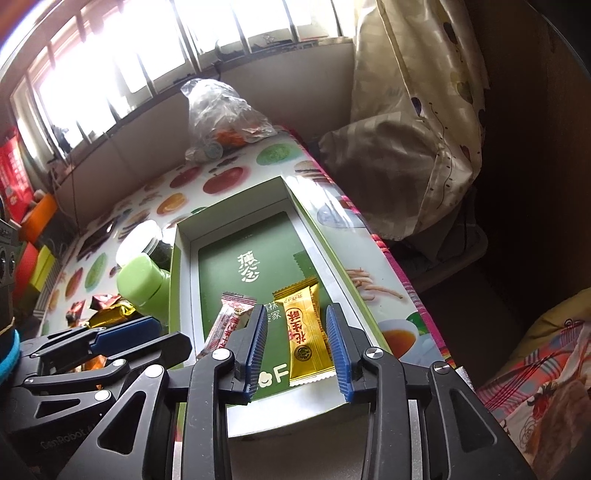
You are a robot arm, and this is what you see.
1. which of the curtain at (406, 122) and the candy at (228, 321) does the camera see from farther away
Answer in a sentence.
Between the curtain at (406, 122) and the candy at (228, 321), the object deeper in the scene is the curtain.
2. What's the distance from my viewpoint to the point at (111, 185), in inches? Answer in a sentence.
The distance from the camera to the point at (111, 185) is 20.9 inches.
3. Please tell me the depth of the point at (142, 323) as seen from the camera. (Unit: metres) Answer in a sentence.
In camera coordinates, the point at (142, 323) has a depth of 0.133 metres.
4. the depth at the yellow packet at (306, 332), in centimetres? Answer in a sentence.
The yellow packet at (306, 332) has a depth from the camera of 14.8 centimetres.
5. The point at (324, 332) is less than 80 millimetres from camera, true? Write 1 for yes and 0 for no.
0
